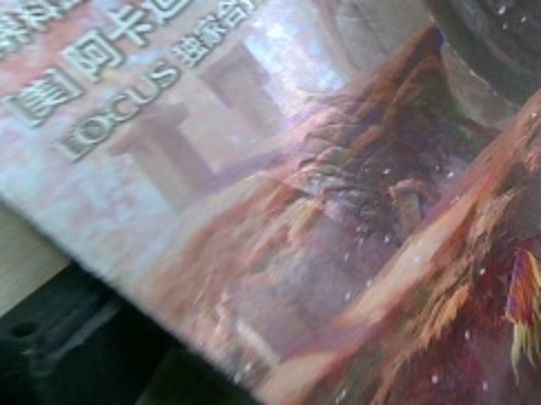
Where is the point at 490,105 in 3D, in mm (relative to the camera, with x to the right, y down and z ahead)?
(50, -22, 105)

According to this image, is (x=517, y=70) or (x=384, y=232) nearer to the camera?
(x=384, y=232)

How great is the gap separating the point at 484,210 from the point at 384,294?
0.098 feet

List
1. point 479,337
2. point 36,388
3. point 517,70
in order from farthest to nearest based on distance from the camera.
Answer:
1. point 517,70
2. point 479,337
3. point 36,388

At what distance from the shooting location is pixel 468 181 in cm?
9.6

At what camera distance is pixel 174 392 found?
9.3 cm

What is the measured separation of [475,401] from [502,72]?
75 millimetres

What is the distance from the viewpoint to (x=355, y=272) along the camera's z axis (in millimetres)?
84

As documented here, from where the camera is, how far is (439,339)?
0.08 m

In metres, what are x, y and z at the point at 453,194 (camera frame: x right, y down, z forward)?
(0.037, -0.002, 0.095)

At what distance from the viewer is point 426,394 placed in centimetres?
7.9

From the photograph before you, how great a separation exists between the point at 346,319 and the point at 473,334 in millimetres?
26

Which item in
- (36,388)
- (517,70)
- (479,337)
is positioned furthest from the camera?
(517,70)

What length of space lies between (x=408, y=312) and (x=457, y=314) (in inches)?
0.41

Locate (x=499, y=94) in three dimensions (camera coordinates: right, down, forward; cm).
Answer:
(5.3, -2.5, 10.7)

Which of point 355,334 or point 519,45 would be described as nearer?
point 355,334

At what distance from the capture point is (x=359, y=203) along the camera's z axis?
3.49 inches

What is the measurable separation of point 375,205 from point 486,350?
3.4cm

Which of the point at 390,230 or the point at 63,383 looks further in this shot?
the point at 390,230

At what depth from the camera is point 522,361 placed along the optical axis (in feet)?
0.28

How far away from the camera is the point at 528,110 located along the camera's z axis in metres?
0.11

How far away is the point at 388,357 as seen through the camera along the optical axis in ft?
0.26

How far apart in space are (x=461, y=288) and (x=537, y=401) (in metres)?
0.03
